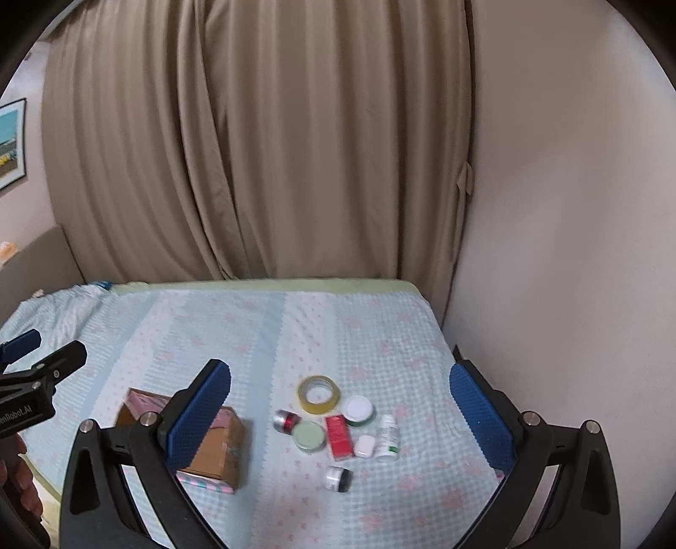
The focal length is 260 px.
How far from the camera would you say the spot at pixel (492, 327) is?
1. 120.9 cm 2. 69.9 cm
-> 2
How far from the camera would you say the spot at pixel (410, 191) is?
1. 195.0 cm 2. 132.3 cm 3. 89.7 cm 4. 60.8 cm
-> 3
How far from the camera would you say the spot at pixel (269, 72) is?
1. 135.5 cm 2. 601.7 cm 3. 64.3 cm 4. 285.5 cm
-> 3
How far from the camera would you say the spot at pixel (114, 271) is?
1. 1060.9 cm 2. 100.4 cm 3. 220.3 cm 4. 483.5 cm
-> 2
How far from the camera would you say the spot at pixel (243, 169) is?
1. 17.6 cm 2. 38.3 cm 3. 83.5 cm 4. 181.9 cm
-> 3
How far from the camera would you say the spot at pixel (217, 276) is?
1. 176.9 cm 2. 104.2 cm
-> 2
